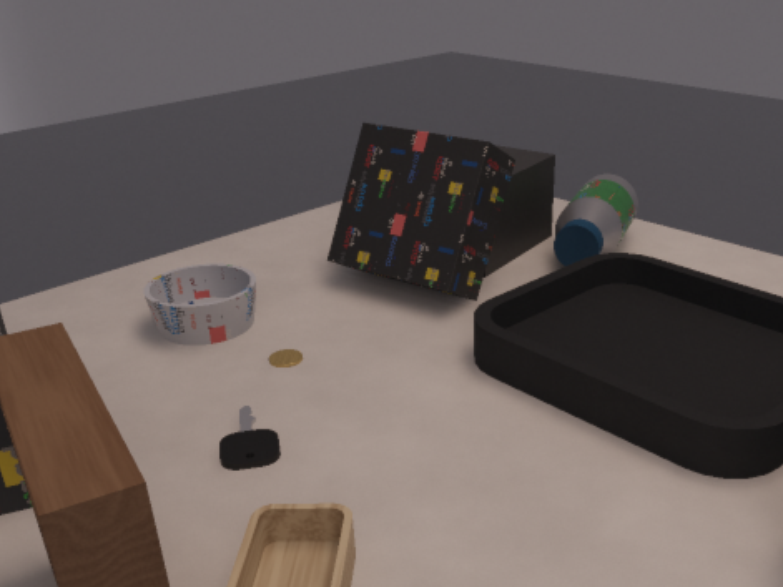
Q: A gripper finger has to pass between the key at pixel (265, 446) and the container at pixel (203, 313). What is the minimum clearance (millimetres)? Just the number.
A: 80
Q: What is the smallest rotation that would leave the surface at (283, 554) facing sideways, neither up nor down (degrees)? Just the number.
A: 90
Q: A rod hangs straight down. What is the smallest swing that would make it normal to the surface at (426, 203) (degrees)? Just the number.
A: 60
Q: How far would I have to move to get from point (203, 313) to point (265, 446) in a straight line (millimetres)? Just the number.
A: 120
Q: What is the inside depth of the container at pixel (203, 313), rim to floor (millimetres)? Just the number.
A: 20
